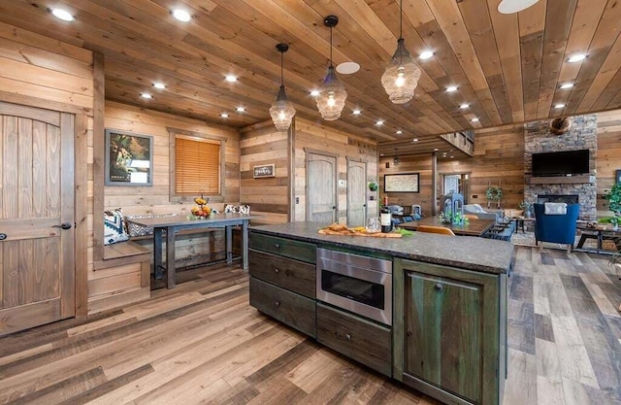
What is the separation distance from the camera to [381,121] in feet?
17.3

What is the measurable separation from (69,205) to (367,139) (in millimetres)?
5618

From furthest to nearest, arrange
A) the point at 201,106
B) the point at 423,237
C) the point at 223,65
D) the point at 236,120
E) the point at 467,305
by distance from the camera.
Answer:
the point at 236,120 > the point at 201,106 > the point at 223,65 > the point at 423,237 > the point at 467,305

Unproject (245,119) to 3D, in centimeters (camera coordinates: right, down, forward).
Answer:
(-118, -149, 504)

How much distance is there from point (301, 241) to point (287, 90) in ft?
7.51

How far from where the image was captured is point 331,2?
79.7 inches

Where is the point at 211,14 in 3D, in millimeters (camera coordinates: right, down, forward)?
(-761, -1441, 2141)

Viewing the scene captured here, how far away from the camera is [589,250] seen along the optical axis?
18.6 ft

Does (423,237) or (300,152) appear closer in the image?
(423,237)

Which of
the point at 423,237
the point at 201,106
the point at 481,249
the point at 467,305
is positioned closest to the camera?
the point at 467,305

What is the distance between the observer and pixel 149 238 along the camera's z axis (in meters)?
4.30

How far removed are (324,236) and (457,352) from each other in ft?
3.61

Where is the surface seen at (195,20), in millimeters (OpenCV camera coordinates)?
(-914, -1442, 2223)

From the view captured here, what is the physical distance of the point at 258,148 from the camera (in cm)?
524

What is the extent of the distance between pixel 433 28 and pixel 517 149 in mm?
10499

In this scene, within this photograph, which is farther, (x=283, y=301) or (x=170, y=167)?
(x=170, y=167)

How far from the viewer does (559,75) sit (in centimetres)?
320

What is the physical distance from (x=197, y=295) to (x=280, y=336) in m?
1.42

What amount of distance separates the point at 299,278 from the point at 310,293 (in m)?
0.15

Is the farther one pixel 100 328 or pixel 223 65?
pixel 223 65

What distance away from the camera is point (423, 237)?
2.16 meters

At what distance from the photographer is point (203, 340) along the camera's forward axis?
234cm

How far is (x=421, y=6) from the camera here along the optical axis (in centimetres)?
207
